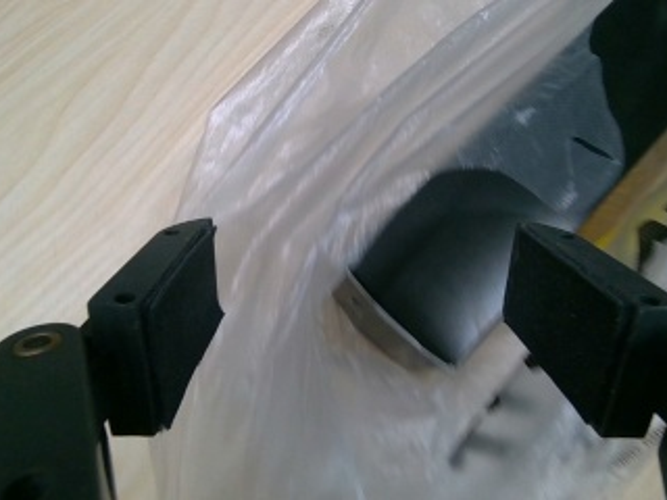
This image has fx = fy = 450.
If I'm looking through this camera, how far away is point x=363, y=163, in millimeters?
~212 millimeters
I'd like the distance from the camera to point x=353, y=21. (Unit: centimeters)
~23.8 centimeters
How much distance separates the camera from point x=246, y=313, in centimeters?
~19.2 centimeters
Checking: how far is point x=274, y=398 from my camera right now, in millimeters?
~184 millimeters
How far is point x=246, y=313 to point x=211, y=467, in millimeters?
~61 millimeters
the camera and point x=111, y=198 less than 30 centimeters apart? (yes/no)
Yes
